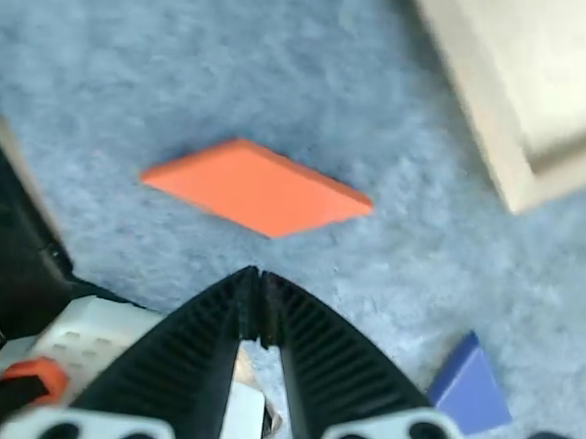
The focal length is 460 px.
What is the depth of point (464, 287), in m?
0.165
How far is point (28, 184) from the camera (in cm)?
15.3
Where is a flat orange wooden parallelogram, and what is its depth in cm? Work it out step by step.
Pixel: (258, 188)
Endpoints: (242, 225), (273, 152)
Span in the image = √((273 − 242)² + (225 − 152)²) = 79 px
Physical span ≈ 2.6 cm
Depth = focal length × physical span ÷ span in the image = 460 × 2.6 ÷ 79 = 15.1 cm
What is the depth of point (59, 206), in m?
0.157
